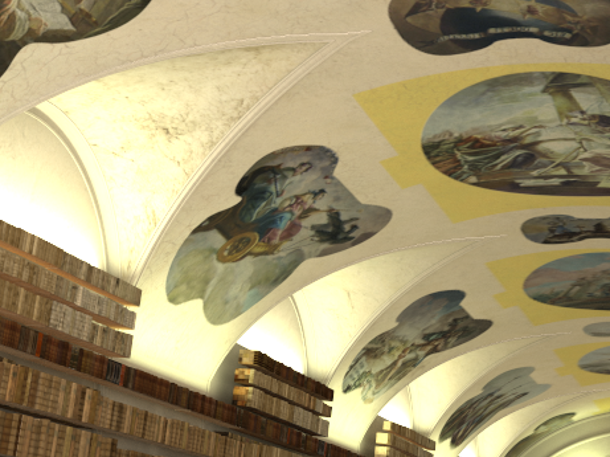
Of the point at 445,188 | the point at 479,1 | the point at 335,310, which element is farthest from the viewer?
the point at 335,310

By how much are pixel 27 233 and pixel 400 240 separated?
311 inches

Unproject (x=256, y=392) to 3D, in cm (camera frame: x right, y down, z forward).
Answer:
(-79, 265, 1881)

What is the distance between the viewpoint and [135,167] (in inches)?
593

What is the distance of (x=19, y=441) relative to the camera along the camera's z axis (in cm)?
1274

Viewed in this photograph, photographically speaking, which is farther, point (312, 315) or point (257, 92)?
point (312, 315)

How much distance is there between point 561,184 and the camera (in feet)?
57.8

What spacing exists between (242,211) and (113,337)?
107 inches

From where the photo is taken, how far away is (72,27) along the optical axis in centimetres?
1151

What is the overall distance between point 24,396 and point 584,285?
13.5 meters

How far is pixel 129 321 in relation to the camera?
14972 mm

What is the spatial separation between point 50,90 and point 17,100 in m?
0.37

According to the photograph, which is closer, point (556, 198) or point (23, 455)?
point (23, 455)

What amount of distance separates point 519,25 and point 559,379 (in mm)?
20503

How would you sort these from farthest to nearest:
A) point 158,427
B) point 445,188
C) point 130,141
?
point 445,188 > point 158,427 > point 130,141

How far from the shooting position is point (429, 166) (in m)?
16.8

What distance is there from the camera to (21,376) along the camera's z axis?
41.8 feet

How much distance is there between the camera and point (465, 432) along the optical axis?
3197 cm

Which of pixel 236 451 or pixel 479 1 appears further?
pixel 236 451

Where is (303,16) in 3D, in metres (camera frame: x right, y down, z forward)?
(-0.02, -2.23, 12.51)

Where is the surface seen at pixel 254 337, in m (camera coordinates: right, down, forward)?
(-0.88, 1.89, 20.38)

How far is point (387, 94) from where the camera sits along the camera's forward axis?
570 inches

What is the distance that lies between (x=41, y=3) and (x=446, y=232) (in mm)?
9943
